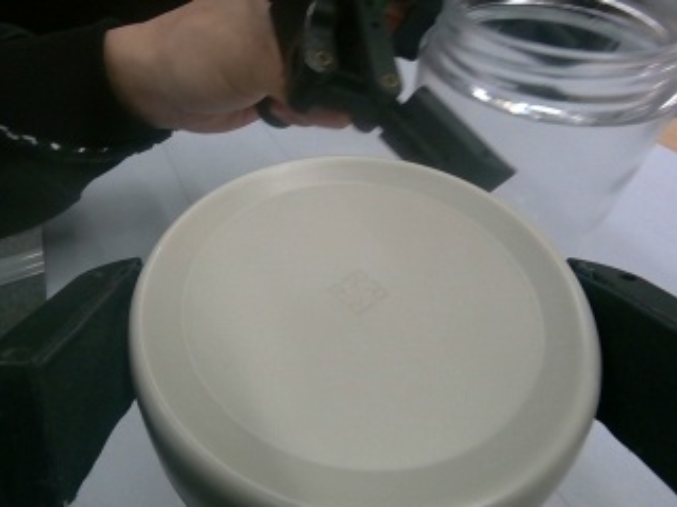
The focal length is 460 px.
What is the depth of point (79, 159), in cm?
24.7
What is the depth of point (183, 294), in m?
0.080
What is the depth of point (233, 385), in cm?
7.0
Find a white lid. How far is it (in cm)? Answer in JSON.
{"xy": [358, 326], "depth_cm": 7.8}
